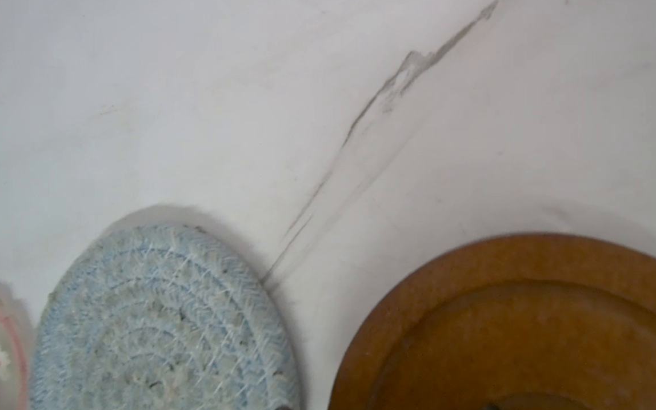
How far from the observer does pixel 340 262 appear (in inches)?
4.42

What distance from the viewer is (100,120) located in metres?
0.15

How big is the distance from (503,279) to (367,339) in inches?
1.43

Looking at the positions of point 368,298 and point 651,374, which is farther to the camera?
point 368,298

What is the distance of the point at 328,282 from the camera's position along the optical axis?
0.373 feet

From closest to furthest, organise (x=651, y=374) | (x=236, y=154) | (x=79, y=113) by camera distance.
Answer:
(x=651, y=374) < (x=236, y=154) < (x=79, y=113)

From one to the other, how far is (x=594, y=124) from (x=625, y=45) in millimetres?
19

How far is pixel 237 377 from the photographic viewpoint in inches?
4.64

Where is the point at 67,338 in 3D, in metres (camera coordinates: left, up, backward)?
(0.089, -0.044, -0.147)

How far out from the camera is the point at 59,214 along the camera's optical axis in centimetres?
16.0

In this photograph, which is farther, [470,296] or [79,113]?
[79,113]

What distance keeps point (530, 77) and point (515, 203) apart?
3.0 cm

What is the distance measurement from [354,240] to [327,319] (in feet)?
0.08

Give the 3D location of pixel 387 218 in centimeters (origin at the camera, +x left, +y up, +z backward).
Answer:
(-1.7, -0.4, -10.7)

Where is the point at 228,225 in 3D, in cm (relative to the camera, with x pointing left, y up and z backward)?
(3.1, -0.6, -12.9)

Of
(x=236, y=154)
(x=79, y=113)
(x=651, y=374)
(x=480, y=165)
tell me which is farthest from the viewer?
(x=79, y=113)

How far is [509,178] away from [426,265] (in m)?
0.03

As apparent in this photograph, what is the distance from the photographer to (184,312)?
0.416 feet

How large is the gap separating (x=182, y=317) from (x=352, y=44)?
0.308 ft

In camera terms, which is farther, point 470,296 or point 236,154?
point 236,154

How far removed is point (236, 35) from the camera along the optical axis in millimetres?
130

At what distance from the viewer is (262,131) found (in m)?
0.12

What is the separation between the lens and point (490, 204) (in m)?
0.10
